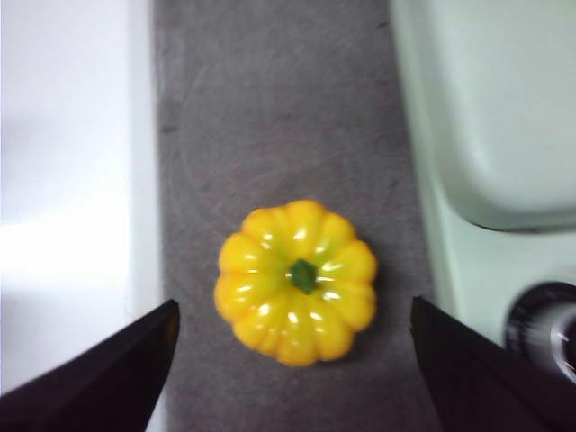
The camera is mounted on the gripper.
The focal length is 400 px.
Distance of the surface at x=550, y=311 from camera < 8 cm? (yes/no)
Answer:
no
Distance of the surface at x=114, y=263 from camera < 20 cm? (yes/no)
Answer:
no
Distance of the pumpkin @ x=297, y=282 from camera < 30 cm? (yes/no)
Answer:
yes
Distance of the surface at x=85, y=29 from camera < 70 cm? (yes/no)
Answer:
yes
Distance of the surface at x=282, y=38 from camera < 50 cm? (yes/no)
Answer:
yes
